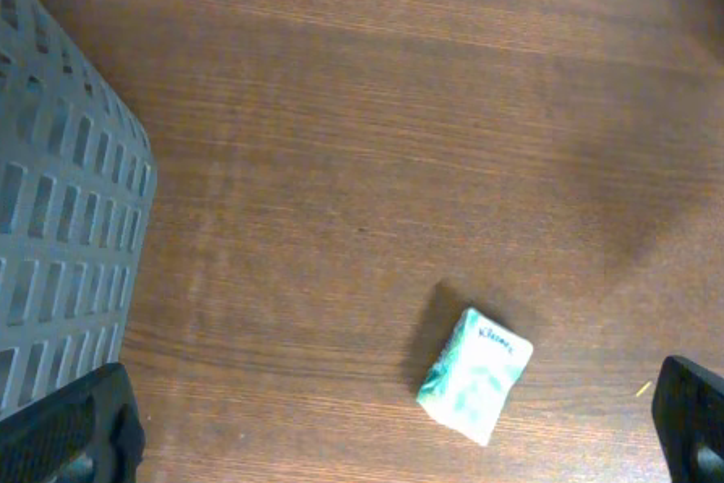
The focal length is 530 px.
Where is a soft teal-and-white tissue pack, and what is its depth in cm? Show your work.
Position in the image: (481, 363)
Opposite edges: (448, 425), (500, 326)
Apparent span = √((500 − 448)² + (425 − 326)²) = 112 px
Actual span ≈ 7.7 cm
Distance from the camera = focal length × actual span ÷ apparent span = 530 × 7.7 ÷ 112 = 36.4 cm
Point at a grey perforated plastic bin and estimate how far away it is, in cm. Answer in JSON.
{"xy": [17, 164], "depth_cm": 21.3}
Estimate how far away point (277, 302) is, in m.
0.387
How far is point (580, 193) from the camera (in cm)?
41.0
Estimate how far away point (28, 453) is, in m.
0.072
